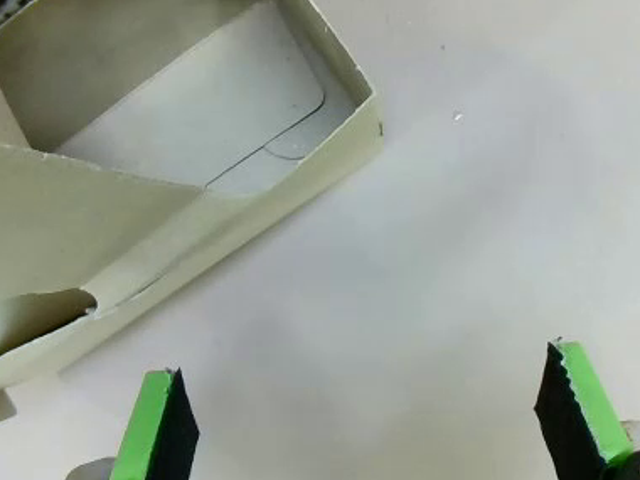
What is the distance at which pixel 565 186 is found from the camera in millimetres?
230

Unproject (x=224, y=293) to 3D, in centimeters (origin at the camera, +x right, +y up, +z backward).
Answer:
(-4.0, -2.3, -25.2)

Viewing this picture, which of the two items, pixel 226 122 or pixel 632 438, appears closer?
pixel 632 438

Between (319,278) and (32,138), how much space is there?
13.8cm

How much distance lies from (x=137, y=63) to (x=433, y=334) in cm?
16.3

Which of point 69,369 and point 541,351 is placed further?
point 69,369

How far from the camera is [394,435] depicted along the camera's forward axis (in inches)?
9.38

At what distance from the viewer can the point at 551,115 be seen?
0.232m

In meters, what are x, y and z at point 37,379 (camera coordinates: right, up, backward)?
(-0.135, -0.067, -0.266)

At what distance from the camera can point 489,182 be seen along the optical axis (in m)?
0.235

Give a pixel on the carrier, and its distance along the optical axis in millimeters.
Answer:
(187, 103), 256 millimeters

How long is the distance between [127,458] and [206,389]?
0.151 meters

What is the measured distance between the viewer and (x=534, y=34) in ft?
0.767

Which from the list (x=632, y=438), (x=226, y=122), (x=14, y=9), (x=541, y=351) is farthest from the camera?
(x=226, y=122)

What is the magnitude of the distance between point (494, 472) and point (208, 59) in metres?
0.213

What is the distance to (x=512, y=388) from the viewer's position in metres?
0.231

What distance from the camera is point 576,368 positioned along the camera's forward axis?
0.117m

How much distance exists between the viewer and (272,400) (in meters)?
0.247
